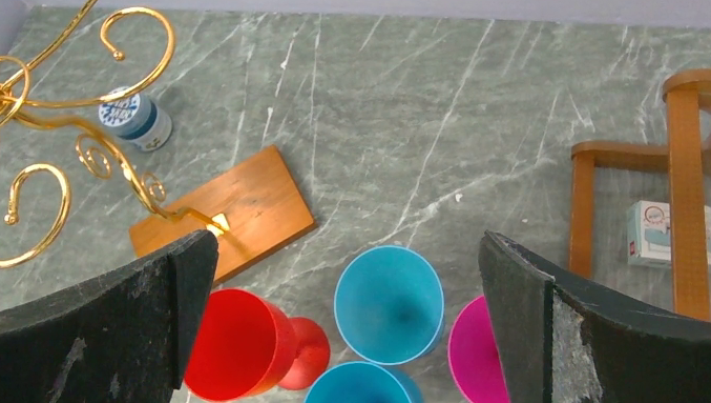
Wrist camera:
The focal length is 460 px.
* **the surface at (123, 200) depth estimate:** 0.61 meters
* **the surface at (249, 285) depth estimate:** 0.54 meters
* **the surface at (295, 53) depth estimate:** 0.63 meters
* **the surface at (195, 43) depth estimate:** 0.68 meters
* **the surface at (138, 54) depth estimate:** 0.69 meters
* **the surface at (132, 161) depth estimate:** 0.63 meters
